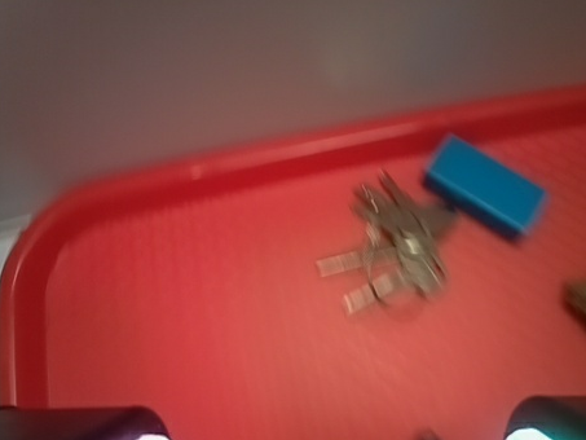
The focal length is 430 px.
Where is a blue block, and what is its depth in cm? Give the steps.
Pixel: (465, 176)
Edges: (433, 157), (535, 219)
Span in pixels = sqrt((535 - 433)**2 + (219 - 157)**2) = 119 px
True span ~ 6.4 cm
Depth = focal length * true span / span in pixels = 430 * 6.4 / 119 = 23.1 cm
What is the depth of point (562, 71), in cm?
23.3
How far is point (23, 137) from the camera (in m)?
0.205
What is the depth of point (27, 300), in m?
0.227
